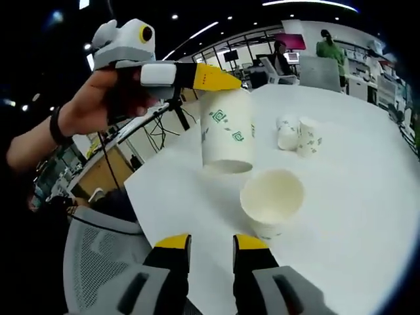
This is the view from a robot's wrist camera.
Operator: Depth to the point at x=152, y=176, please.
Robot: Estimated at 43.1 cm.
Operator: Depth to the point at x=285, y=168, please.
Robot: Estimated at 27.5 cm.
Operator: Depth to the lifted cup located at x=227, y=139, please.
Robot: Estimated at 12.4 cm.
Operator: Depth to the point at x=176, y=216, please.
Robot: Estimated at 27.7 cm.
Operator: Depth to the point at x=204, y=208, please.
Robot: Estimated at 27.1 cm.
